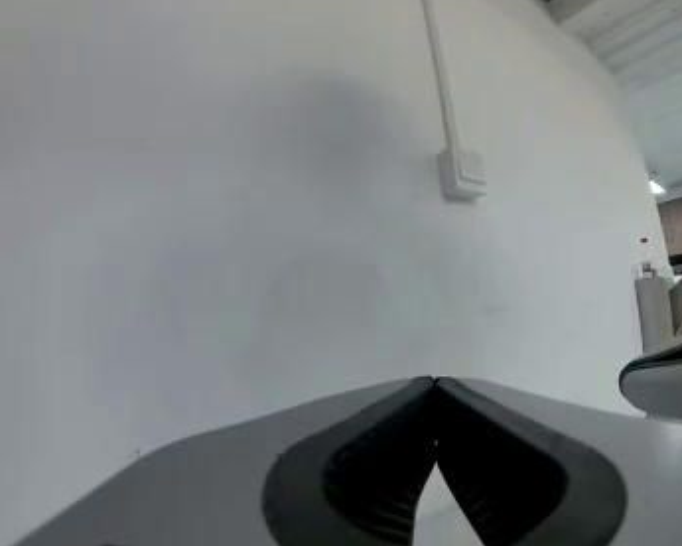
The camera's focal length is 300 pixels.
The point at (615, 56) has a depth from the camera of 47.8 inches.
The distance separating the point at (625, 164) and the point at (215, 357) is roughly 74.7 inches.
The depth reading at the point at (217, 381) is 14.0 inches.
